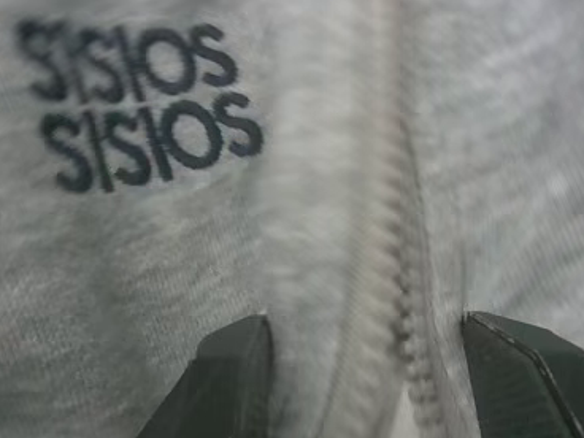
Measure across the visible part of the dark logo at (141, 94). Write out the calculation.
Real size ≈ 2.6 cm
Opposite edges: (124, 28), (162, 177)
Apparent size = √((162 − 124)² + (177 − 28)²) = 154 px
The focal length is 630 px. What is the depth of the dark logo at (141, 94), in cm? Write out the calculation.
Distance = focal length × real size / apparent size = 630 × 2.6 / 154 = 10.6 cm
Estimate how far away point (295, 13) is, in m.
0.110
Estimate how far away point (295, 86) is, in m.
0.108
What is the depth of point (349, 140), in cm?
10.6
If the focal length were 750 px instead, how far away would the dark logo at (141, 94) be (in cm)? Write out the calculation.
Distance = focal length × real size / apparent size = 750 × 2.6 / 154 = 12.7 cm
